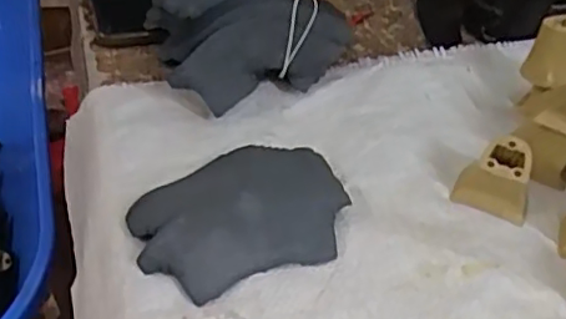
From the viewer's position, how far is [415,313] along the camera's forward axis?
0.380 m

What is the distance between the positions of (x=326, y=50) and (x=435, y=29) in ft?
0.491

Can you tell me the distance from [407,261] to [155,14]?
258 millimetres

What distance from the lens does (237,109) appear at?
474mm

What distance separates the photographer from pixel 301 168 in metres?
0.428

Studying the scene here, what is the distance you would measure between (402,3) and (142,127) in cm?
27.9

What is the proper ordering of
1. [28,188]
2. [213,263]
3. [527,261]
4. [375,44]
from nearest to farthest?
1. [213,263]
2. [527,261]
3. [375,44]
4. [28,188]

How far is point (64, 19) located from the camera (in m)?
1.143

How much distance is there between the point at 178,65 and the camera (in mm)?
449

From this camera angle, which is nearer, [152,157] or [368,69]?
[152,157]

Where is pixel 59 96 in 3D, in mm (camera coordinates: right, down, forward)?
(-350, -98, 1070)

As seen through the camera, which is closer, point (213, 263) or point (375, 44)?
point (213, 263)

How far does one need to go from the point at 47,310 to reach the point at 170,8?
821mm

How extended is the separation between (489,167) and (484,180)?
1.0 centimetres

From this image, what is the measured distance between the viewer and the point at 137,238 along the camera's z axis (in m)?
0.384

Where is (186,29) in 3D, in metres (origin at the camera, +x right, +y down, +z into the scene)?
(-0.066, -0.089, 0.469)

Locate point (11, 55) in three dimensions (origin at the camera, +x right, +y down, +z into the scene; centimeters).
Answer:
(-32.5, -12.5, 81.4)

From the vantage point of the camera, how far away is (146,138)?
447mm

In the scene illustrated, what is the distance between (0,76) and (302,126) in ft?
1.650

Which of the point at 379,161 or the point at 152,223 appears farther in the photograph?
the point at 379,161

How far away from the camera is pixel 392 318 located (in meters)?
0.376

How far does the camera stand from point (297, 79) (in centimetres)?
49.4

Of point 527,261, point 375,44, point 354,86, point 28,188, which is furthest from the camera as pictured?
point 28,188
